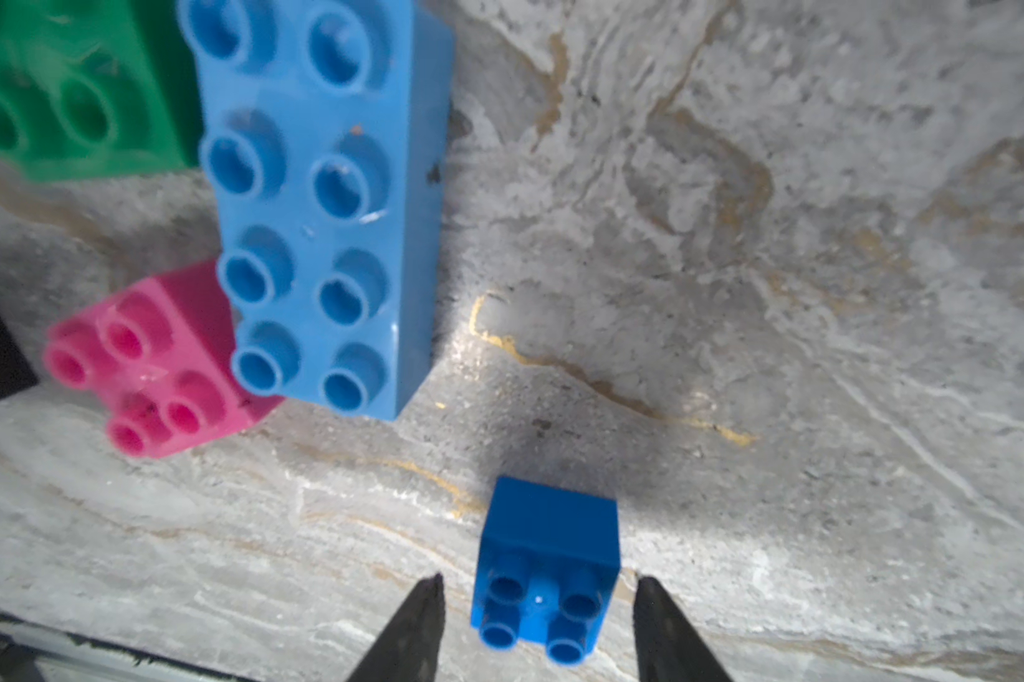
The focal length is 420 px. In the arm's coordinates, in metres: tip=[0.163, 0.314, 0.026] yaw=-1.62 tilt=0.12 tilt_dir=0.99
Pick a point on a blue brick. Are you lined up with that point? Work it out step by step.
Blue brick: at (546, 562)
Where the gripper would land: (543, 603)
Gap right in the image ≈ 0.001 m
Gap up in the image ≈ 0.010 m
Image right, in the arm's axes = (cos(yaw), sin(yaw)) = (cos(-1.62), sin(-1.62)) = (-0.049, -0.999)
Image up, in the arm's axes = (-sin(yaw), cos(yaw)) = (0.999, -0.049)
Move = gap right × image right + gap up × image up = 0.001 × (-0.049, -0.999) + 0.010 × (0.999, -0.049) = (0.010, -0.001) m
Target = tip + move = (0.163, 0.314) + (0.010, -0.001) = (0.173, 0.313) m
Length of the move = √(0.010² + (-0.001)²) = 0.010 m
Lined up (within 0.02 m)? 0.010 < 0.02, so yes
